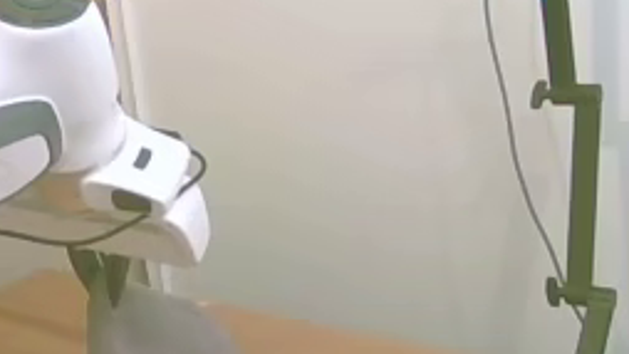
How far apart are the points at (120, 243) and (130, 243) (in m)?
0.009
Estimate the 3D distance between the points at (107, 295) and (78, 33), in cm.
31.2
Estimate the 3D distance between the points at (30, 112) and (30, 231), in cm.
20.9
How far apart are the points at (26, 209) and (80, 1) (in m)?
0.222
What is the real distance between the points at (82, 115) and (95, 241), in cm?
16.3
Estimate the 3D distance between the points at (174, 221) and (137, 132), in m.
0.077
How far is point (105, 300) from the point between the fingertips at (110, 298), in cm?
1.3
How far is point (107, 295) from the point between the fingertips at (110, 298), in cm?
2.1
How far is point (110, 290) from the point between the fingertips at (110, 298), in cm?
3.0
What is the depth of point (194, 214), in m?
0.776
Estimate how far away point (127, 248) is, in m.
0.813
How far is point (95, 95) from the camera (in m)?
0.689
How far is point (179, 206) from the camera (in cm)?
76.1
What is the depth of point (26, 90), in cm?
65.4
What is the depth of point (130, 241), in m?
0.805
